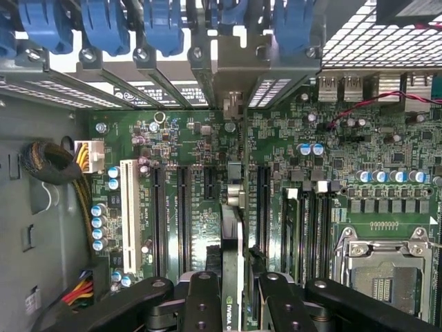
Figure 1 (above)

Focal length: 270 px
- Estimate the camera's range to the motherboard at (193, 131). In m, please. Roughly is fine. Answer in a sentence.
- Seen from the camera, the motherboard at (193, 131) lies at a depth of 0.21m.
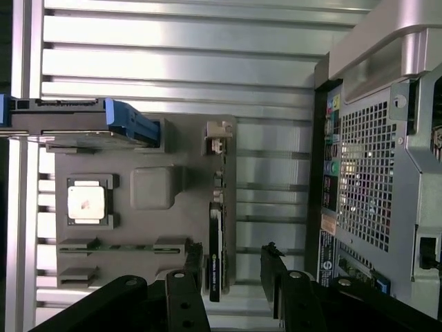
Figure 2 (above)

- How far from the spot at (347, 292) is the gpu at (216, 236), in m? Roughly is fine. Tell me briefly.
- Straight-line distance, the gpu at (216, 236) to the spot at (347, 292): 0.17m.
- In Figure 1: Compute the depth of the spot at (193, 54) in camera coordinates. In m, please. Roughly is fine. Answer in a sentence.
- The spot at (193, 54) lies at roughly 0.10m from the camera.
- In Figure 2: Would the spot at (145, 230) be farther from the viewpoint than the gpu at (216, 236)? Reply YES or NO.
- YES
